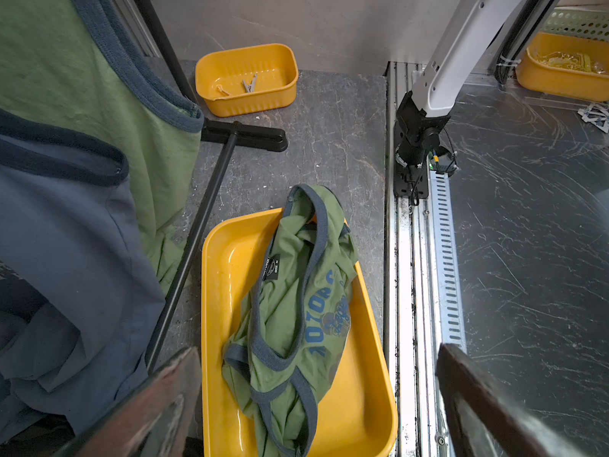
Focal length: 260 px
Input: How far from the camera would you say the surface at [71, 200] is? Answer in a sentence.
Output: It's 22.2 cm away.
Input: Of the surface at [323, 125] and the surface at [436, 414], which is a longer way from the camera? Tell me briefly.
Output: Looks like the surface at [323, 125].
Input: Who's closer to the camera, the surface at [506, 340] or the surface at [514, 208]? Answer in a sentence.
Output: The surface at [506, 340] is in front.
Input: the surface at [257, 165] further from lens than the surface at [196, 353]
Output: Yes.
